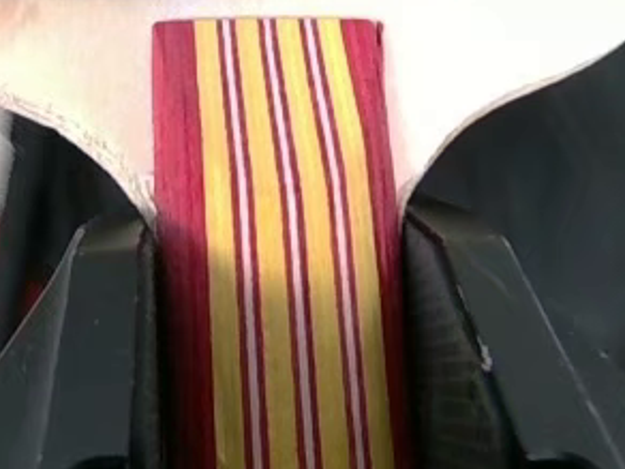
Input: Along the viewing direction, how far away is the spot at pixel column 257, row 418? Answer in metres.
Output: about 0.08 m
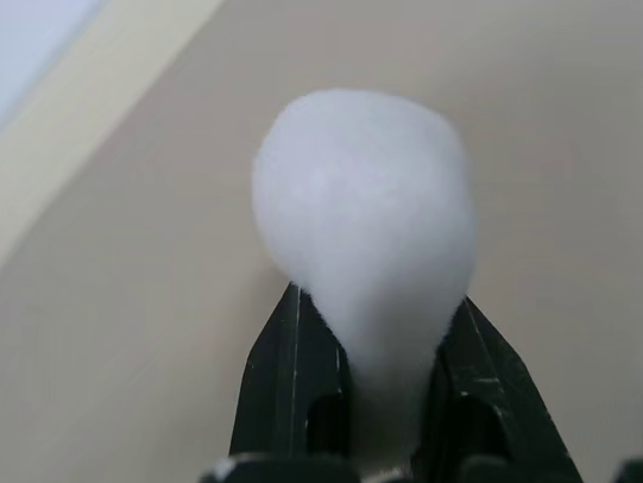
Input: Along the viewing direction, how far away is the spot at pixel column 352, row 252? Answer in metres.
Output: about 0.06 m
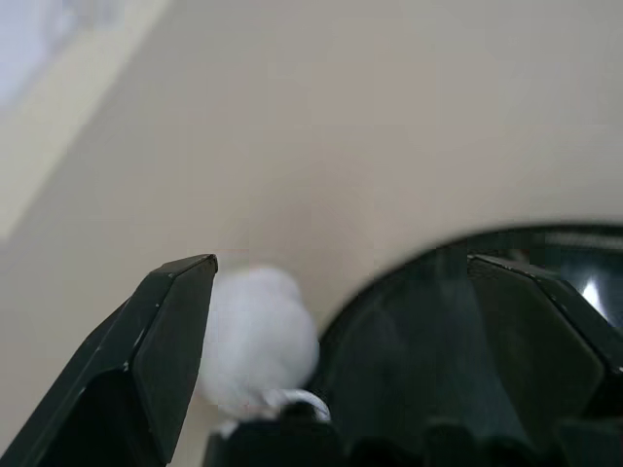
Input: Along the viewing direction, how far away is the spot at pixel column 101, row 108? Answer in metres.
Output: about 0.36 m
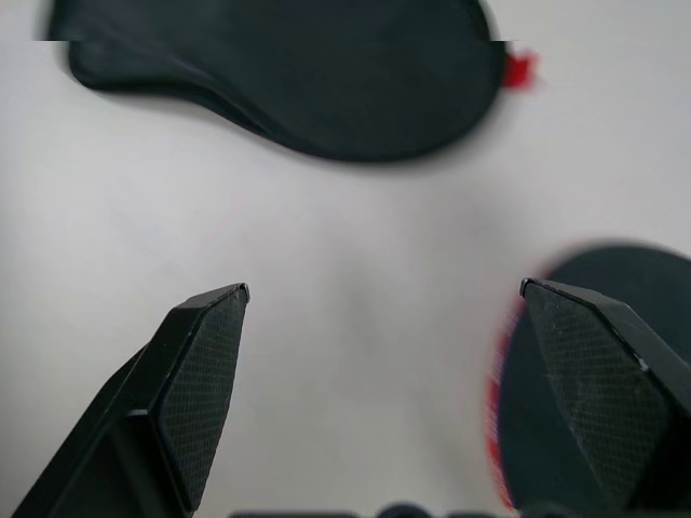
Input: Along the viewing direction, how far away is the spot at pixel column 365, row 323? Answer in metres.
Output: about 0.20 m
